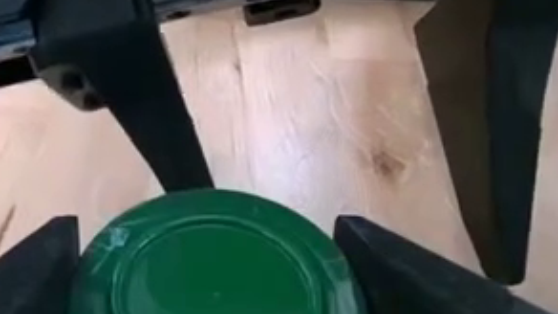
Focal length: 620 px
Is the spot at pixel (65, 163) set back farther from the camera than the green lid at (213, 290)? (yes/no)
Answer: Yes.
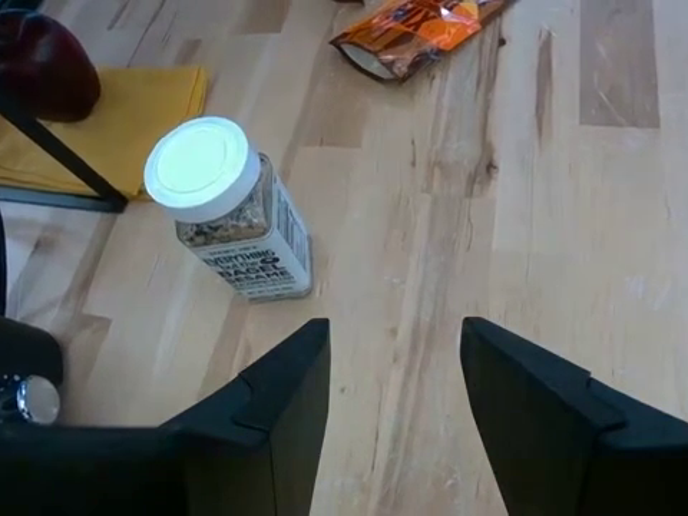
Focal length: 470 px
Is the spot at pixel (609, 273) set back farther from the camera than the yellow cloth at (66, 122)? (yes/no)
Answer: No.
